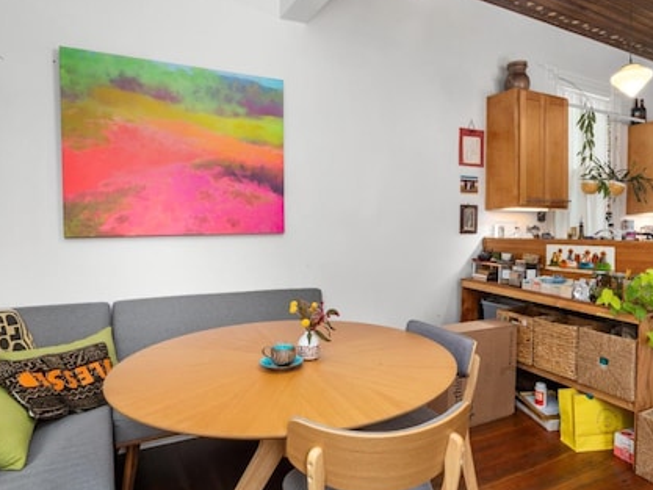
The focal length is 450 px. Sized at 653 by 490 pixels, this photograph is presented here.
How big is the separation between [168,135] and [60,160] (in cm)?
54

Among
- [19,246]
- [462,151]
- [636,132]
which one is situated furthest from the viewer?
[636,132]

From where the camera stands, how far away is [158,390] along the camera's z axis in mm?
1512

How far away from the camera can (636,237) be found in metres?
3.29

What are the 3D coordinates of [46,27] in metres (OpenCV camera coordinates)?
(-1.42, -1.11, 2.40)

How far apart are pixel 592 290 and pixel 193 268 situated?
94.2 inches

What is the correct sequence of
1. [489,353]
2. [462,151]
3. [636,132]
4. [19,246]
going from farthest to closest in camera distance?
[636,132] > [462,151] > [489,353] > [19,246]

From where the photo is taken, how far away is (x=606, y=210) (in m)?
4.44

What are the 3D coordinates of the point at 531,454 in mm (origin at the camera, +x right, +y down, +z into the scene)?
(1172, 1192, 2523)

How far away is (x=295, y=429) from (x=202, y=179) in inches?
74.3

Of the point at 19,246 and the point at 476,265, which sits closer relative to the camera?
the point at 19,246

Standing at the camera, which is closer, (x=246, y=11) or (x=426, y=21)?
(x=246, y=11)

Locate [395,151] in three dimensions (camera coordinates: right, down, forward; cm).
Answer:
(52, -70, 334)

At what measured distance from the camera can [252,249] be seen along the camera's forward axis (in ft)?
9.50

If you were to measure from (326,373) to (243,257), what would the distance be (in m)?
1.38

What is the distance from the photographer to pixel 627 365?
2.34 m

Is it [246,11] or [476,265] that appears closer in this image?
[246,11]

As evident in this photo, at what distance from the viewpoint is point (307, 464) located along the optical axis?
1.10 metres

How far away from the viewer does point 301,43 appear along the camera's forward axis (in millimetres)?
2970

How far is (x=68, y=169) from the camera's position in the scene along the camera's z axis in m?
2.43

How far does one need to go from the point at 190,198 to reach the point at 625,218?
14.9 ft

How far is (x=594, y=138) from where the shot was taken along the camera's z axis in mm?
4342

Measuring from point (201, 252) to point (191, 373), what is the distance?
1204 mm
